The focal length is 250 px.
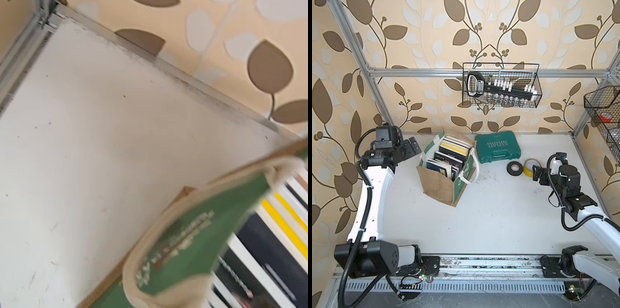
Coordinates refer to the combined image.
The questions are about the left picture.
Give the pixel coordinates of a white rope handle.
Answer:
[170, 307]

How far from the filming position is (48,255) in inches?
13.13

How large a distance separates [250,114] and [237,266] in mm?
409

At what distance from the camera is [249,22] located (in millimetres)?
439

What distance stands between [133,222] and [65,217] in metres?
0.105

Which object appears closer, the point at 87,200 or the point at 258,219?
the point at 258,219

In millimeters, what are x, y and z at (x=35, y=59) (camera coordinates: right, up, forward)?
(-208, 153, 424)

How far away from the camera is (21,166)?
35.9 cm

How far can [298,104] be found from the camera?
0.541 metres

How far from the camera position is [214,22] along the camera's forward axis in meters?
0.452

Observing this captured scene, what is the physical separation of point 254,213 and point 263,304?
0.158 m

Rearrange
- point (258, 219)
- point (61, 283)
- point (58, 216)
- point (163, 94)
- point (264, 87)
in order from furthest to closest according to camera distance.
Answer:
point (264, 87), point (163, 94), point (58, 216), point (61, 283), point (258, 219)

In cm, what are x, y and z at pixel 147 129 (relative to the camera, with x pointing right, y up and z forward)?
(-1.4, 4.1, 45.7)

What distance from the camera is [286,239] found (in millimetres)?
243

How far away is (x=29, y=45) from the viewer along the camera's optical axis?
440 millimetres

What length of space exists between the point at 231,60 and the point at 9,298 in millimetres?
514

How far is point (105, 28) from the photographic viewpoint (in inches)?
19.95
